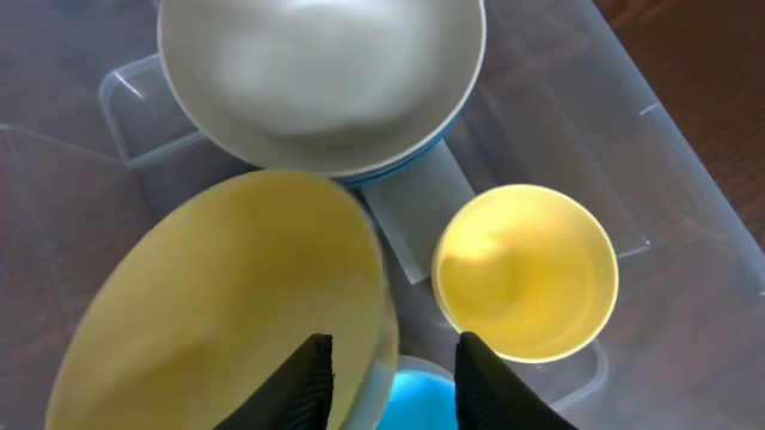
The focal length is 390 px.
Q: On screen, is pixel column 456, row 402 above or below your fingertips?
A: Below
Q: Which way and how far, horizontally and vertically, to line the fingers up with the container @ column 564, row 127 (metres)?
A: Right 0.136m / up 0.004m
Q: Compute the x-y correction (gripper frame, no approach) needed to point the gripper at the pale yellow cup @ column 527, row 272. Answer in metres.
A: Right 0.086m / down 0.061m
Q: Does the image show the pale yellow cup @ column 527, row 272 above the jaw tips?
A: Yes
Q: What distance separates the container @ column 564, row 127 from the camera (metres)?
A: 0.292m
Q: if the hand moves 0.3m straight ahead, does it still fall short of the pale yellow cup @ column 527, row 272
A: No
